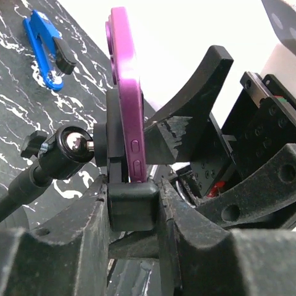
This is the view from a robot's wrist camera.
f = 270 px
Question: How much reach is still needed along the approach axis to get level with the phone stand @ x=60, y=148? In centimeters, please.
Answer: 3.1

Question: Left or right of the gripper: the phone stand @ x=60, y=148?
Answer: left

